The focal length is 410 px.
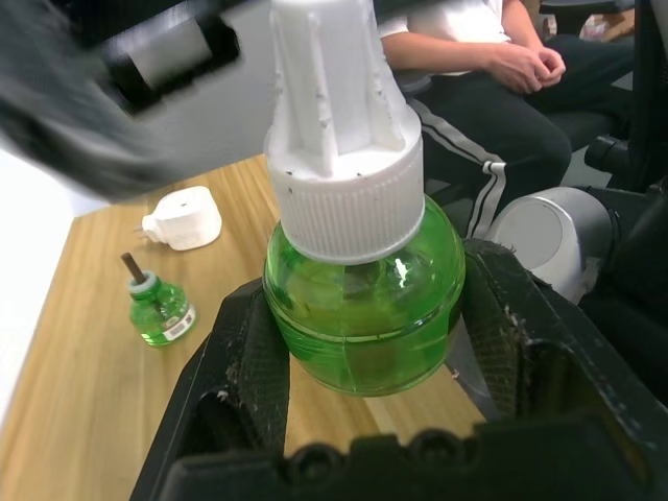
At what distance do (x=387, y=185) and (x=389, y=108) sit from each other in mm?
12

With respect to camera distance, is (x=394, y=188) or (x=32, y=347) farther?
(x=32, y=347)

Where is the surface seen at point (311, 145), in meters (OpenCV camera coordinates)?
(-0.004, -0.016, 0.063)

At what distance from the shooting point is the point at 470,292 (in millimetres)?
83

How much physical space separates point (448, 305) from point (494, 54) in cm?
90.3

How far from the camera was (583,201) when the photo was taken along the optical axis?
32.0cm

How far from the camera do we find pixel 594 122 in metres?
0.914

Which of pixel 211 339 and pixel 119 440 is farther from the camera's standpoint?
pixel 119 440

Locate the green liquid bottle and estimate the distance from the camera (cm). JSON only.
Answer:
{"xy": [362, 283], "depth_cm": 7.3}

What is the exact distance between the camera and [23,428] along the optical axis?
0.286 metres

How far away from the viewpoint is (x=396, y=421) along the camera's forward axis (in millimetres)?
223

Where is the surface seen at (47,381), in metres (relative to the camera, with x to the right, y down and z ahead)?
(-0.224, 0.102, 0.314)

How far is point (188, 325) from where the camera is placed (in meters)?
0.308

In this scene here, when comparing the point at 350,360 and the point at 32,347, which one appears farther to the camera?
the point at 32,347

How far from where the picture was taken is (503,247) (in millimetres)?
85

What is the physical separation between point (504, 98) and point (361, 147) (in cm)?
90.7

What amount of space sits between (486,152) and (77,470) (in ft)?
2.731

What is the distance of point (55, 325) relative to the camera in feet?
1.189
